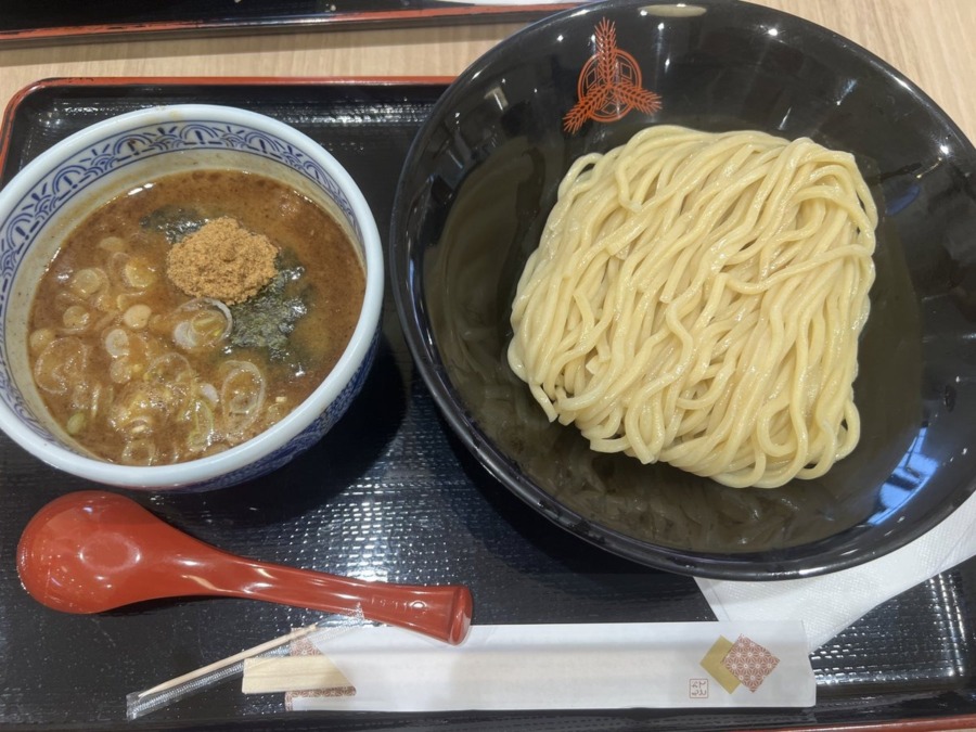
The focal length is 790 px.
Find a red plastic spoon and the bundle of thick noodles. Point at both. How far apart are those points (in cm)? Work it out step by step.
Red plastic spoon: pixel (183, 565), depth: about 28.5 cm
Bundle of thick noodles: pixel (704, 305), depth: about 31.3 cm
Gap in the image plane: about 21.7 cm
Depth gap = 31.3 - 28.5 = 2.8 cm
Straight-line distance = sqrt(gap in the image plane^2 + depth gap^2) = sqrt(21.7^2 + 2.8^2) = 21.9 cm
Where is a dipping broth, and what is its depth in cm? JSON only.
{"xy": [181, 339], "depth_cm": 28.1}
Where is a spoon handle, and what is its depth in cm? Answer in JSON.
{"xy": [354, 595], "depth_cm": 28.6}
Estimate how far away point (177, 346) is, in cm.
28.0
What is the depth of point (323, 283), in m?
0.288
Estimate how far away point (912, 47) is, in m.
0.433
